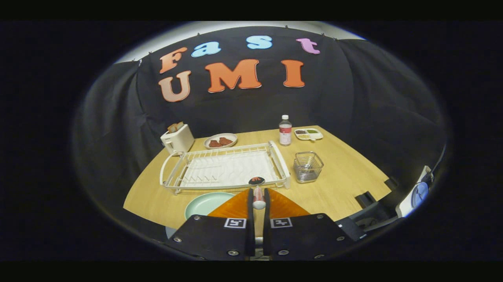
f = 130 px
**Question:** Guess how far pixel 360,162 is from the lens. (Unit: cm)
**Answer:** 42.6 cm.

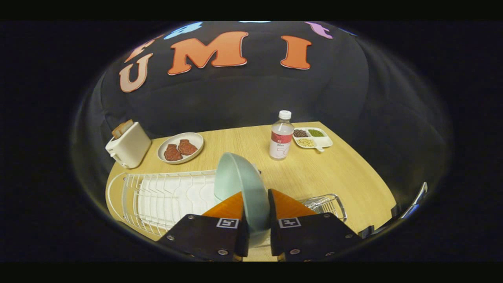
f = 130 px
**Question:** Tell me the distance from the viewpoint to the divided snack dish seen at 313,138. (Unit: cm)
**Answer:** 46.9 cm.

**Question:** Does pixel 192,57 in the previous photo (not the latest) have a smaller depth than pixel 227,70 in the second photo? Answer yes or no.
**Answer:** No.

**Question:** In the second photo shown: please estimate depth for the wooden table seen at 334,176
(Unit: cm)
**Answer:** 32.4 cm.

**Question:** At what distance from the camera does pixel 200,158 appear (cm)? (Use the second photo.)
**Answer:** 41.3 cm.

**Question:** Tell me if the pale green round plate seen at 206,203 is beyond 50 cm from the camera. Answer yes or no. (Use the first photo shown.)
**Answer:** No.

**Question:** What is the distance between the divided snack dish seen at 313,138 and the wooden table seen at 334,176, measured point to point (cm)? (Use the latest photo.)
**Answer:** 20.3 cm.

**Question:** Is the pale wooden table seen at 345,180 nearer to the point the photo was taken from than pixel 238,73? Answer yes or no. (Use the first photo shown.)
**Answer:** Yes.

